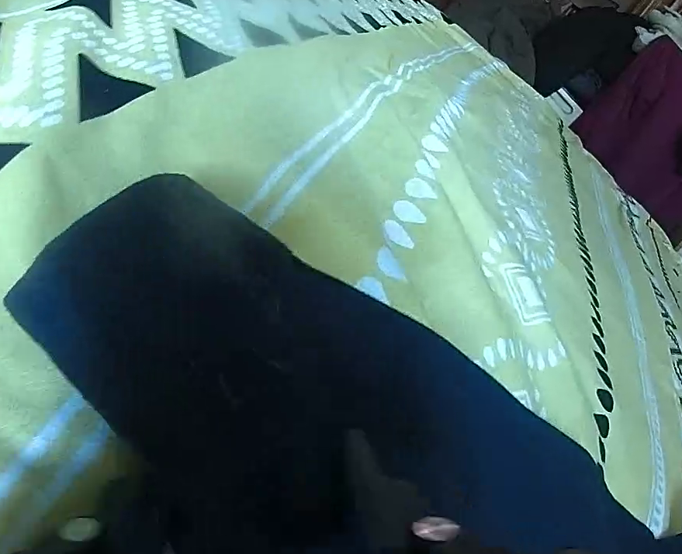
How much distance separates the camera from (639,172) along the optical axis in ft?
3.636

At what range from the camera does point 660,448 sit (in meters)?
0.260

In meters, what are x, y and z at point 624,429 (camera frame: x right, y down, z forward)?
(0.168, 0.081, 0.234)

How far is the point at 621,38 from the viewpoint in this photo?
3.583 ft

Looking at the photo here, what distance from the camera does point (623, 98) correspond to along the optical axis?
107.6cm

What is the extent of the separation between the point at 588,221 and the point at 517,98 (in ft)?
0.816

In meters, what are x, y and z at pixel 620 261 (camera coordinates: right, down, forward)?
(0.292, -0.023, 0.439)

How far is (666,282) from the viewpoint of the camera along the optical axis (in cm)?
59.1

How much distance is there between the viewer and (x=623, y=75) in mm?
1066

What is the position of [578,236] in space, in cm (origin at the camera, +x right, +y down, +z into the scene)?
(20.4, -3.8, 37.5)

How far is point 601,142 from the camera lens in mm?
1126

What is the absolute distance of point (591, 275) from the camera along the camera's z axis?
13.26 inches

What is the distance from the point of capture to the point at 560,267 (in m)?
0.295
